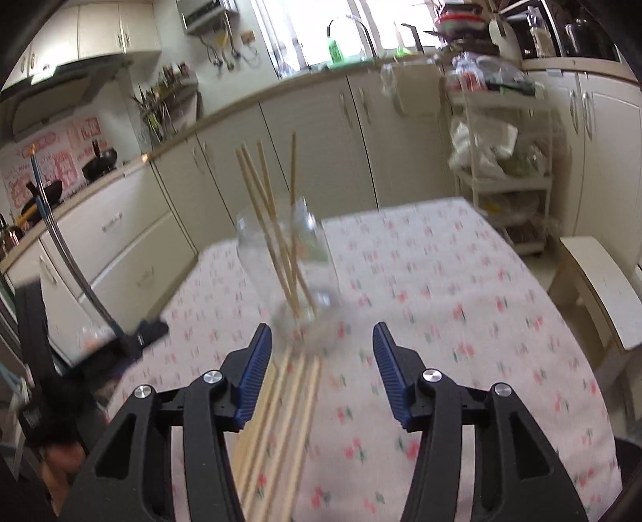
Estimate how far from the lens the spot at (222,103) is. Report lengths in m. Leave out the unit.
1.286
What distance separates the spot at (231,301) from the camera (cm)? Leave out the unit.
32.2
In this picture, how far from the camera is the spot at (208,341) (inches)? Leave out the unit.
10.6
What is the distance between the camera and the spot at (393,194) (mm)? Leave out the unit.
979
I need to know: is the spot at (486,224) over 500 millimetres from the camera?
No.
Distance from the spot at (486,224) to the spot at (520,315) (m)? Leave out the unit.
0.167
